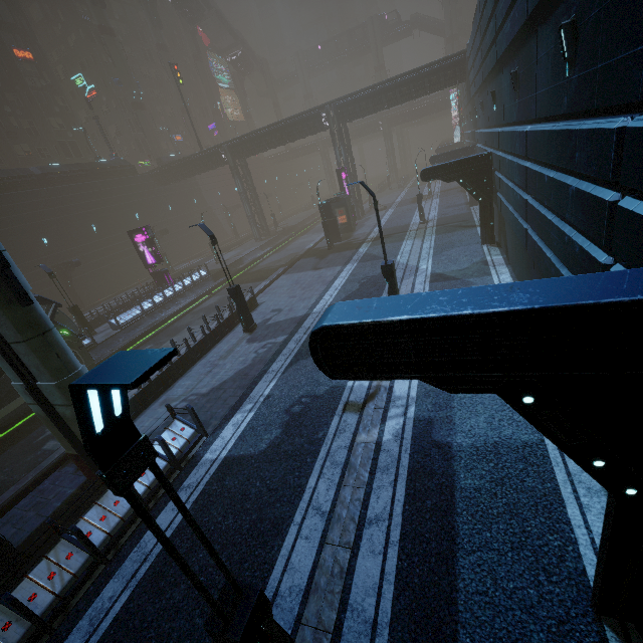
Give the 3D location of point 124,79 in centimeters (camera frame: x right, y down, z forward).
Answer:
(-2829, -3462, 4606)

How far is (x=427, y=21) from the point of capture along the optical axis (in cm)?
6250

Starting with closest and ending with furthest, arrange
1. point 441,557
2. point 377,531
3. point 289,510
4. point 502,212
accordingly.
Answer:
point 441,557
point 377,531
point 289,510
point 502,212

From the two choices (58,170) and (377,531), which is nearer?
(377,531)

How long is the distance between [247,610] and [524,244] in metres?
11.8

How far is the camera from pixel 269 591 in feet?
18.9

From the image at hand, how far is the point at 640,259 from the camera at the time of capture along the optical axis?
3.97 meters

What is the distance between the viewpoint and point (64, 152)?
43312 millimetres

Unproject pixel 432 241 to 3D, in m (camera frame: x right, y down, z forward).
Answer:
(7.73, -5.56, 22.39)

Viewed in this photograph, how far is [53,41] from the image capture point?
4897 cm

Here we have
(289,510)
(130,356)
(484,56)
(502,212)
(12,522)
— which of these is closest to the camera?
(130,356)

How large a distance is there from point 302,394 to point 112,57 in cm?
5939

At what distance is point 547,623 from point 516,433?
3.50m

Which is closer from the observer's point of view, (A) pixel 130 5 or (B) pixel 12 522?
(B) pixel 12 522

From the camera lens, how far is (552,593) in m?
4.76

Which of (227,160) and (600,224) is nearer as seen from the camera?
(600,224)

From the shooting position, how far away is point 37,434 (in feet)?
49.7

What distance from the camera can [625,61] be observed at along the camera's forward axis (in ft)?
14.2

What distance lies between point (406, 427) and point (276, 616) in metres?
4.68

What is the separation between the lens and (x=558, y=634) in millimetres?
4379

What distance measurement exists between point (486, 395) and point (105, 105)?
6845 cm

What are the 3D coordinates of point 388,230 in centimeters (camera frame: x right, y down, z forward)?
(605, -823, 2911)

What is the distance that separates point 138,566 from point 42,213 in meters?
38.0
